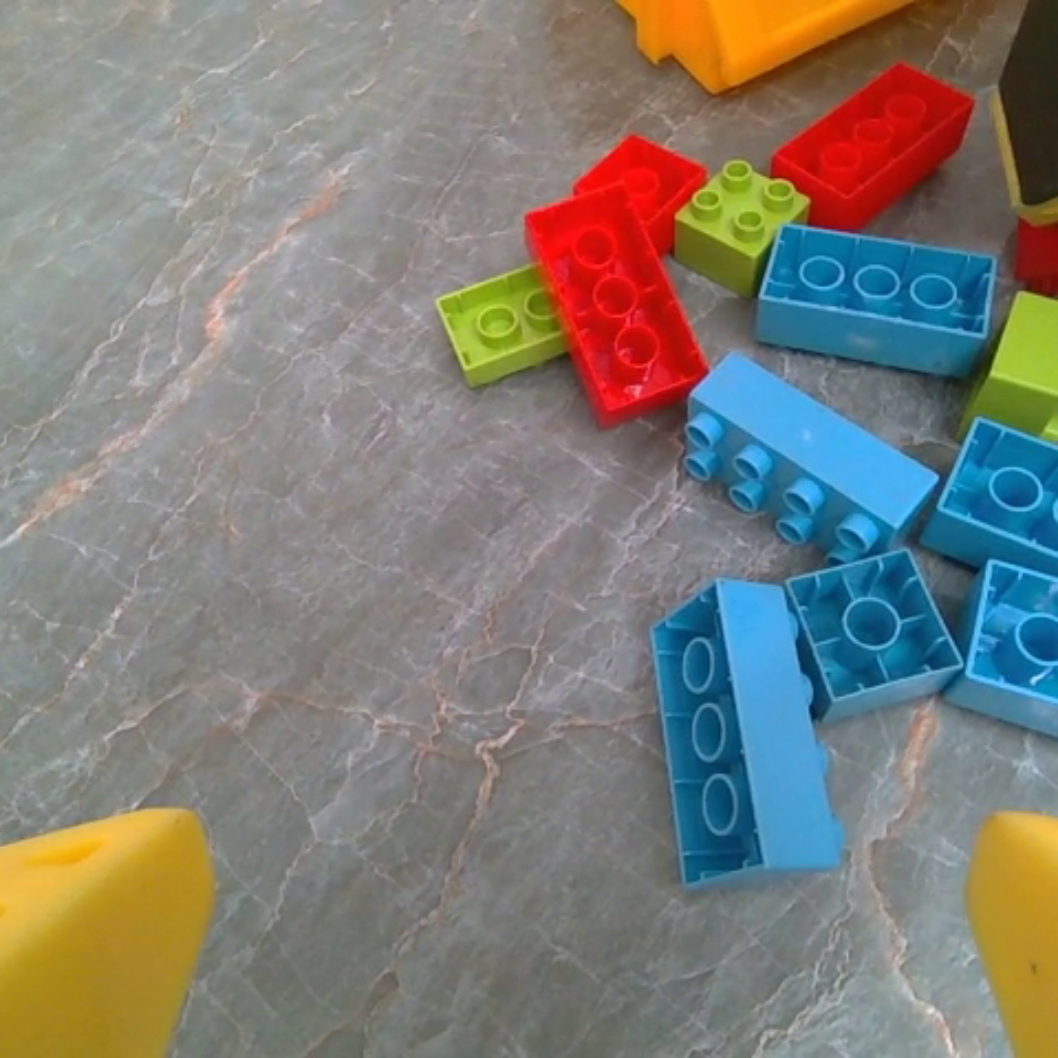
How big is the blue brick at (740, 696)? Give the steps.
Real span ≈ 6.4 cm
Opposite edges: (724, 579), (766, 878)
Span in the image = sqrt((766 - 724)^2 + (878 - 579)^2) = 302 px
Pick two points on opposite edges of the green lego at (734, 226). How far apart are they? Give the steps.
Real span ≈ 3.6 cm
Opposite edges: (702, 275), (766, 179)
Span in the image = sqrt((766 - 702)^2 + (275 - 179)^2) = 115 px
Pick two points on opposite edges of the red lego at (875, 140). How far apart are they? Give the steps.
Real span ≈ 3.6 cm
Opposite edges: (845, 102), (912, 187)
Span in the image = sqrt((912 - 845)^2 + (187 - 102)^2) = 108 px
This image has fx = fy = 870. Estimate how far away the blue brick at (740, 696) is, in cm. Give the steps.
Distance = focal length * real span / span in the image = 870 * 6.4 / 302 = 18.4 cm
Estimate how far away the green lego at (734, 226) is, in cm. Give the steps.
Distance = focal length * real span / span in the image = 870 * 3.6 / 115 = 27.2 cm
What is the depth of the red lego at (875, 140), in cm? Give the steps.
Distance = focal length * real span / span in the image = 870 * 3.6 / 108 = 29.0 cm
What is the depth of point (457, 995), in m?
0.195
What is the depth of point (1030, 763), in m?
0.207
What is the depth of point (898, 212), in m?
0.294
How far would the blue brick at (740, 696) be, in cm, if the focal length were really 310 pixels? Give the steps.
Distance = focal length * real span / span in the image = 310 * 6.4 / 302 = 6.6 cm
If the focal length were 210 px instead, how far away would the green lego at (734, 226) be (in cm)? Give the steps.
Distance = focal length * real span / span in the image = 210 * 3.6 / 115 = 6.6 cm
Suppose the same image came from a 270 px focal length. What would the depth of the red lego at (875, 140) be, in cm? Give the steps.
Distance = focal length * real span / span in the image = 270 * 3.6 / 108 = 9.0 cm
